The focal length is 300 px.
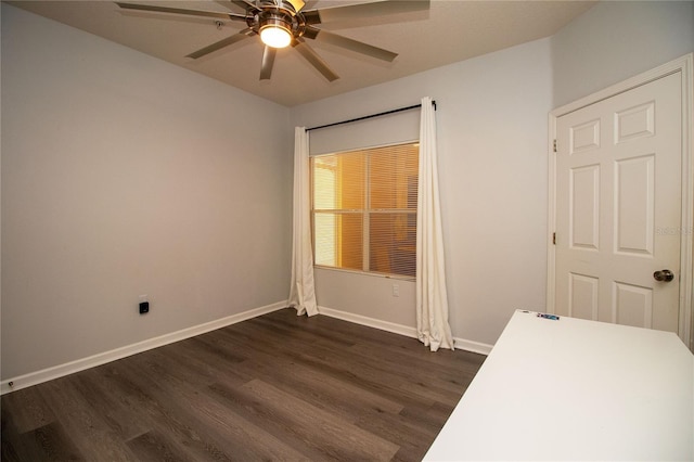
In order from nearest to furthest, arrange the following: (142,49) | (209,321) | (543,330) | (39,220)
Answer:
(543,330), (39,220), (142,49), (209,321)

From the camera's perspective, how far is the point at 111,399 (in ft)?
6.88

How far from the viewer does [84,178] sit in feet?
8.18

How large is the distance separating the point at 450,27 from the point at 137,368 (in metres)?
3.82

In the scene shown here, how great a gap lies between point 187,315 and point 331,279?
5.59 ft

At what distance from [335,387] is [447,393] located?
2.72 ft

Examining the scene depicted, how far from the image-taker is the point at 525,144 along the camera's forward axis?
262cm

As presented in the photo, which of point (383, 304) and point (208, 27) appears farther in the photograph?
point (383, 304)

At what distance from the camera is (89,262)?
2.54 m

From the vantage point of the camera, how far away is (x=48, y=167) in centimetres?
232

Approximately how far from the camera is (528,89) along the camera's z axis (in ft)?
8.50

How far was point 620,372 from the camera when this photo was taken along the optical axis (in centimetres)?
103

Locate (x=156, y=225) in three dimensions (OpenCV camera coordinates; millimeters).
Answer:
(-1875, -59, 2934)

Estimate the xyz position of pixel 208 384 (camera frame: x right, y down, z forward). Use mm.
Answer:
(-1073, 1190, 2311)

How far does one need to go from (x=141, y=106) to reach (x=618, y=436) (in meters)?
3.74

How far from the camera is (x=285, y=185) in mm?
4242

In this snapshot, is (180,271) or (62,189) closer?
(62,189)

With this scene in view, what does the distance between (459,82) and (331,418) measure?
10.1 feet

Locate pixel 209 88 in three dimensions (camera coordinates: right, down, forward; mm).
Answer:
(-1531, -1592, 3324)

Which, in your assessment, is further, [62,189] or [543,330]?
[62,189]

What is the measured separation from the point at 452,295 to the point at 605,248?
131 cm

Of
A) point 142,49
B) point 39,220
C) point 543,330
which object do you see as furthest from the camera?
point 142,49

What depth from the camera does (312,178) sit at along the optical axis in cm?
411
